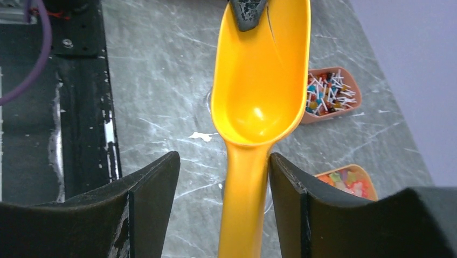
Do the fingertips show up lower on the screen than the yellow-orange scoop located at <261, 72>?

Yes

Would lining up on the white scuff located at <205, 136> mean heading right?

No

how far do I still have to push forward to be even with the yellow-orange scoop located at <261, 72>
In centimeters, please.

5.1

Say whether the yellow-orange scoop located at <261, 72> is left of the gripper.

No

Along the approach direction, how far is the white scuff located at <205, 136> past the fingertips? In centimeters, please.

15.1

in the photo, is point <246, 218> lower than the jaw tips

Yes

